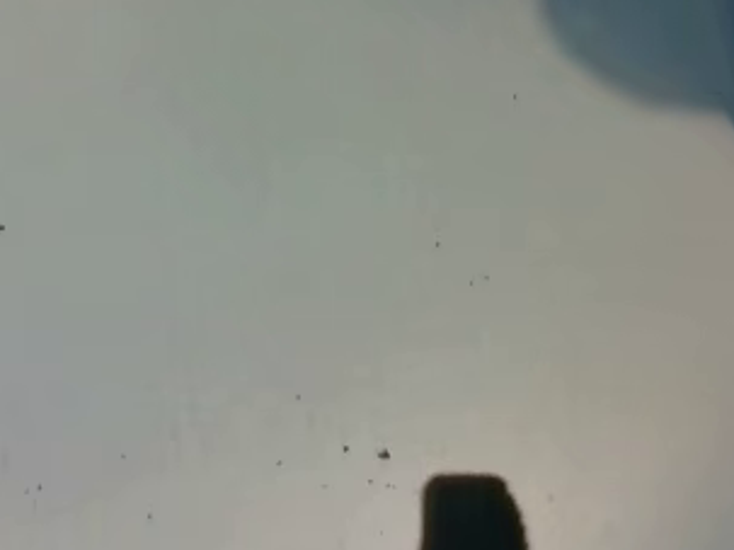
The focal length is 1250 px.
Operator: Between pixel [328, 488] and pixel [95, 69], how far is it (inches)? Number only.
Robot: 4.8
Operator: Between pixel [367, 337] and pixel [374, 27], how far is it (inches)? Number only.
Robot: 3.1
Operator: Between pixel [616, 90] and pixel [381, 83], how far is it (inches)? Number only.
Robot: 2.3
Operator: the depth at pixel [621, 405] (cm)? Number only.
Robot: 33.0
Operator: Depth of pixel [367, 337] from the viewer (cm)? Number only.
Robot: 32.2
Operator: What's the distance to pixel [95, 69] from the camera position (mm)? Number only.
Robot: 302
